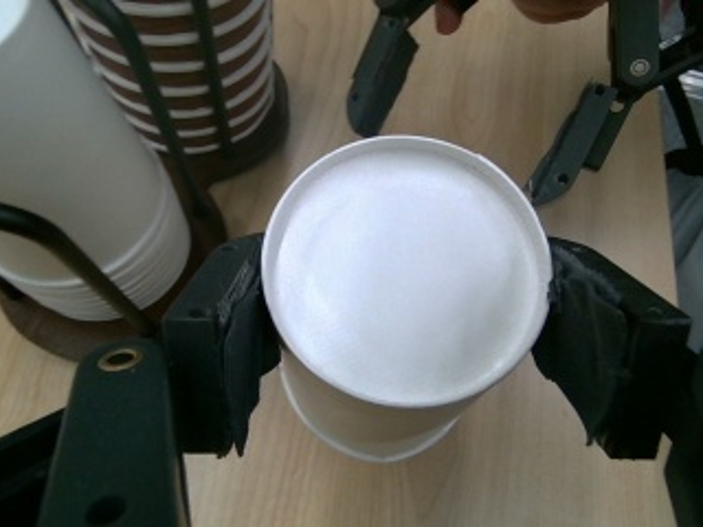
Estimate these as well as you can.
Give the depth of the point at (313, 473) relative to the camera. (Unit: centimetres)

20.7 centimetres

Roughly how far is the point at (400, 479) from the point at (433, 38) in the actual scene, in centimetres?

27.4 centimetres

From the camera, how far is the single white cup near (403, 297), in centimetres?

8.6 centimetres

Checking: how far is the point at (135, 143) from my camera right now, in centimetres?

16.9 centimetres

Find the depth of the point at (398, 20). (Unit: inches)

6.5 inches

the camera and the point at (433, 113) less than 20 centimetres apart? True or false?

false

